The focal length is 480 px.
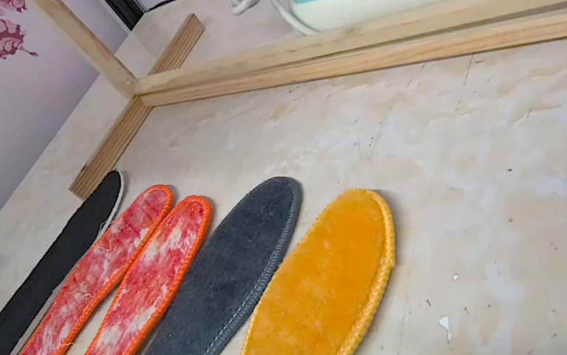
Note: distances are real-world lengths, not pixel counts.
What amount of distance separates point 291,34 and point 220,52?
0.11 metres

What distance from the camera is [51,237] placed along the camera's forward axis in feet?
1.80

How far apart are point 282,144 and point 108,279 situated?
0.595 ft

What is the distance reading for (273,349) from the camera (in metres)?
0.27

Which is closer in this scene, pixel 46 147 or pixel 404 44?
pixel 404 44

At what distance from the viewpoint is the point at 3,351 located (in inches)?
17.34

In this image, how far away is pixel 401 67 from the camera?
1.244ft

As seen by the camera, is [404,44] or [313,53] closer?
[404,44]

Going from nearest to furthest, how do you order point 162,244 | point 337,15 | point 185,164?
1. point 162,244
2. point 337,15
3. point 185,164

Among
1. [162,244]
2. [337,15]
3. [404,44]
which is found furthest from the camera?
[337,15]

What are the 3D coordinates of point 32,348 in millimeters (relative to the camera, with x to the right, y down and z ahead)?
(-217, 139, 414)

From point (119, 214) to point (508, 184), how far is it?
368 mm

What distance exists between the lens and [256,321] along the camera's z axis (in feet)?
0.95

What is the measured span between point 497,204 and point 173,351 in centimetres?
21.8

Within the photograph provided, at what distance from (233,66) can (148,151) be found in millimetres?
144

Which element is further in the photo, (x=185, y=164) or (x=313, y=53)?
(x=185, y=164)

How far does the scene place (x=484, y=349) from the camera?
0.21 metres

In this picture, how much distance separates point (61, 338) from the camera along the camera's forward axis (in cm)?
40.0

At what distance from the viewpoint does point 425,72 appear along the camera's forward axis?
0.36 m

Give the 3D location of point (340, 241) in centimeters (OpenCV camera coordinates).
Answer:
(3.5, 3.7, 29.1)

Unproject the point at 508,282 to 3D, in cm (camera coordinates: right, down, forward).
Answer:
(10.9, 4.8, 22.7)

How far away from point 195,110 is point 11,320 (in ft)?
0.88

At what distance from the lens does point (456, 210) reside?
270 mm
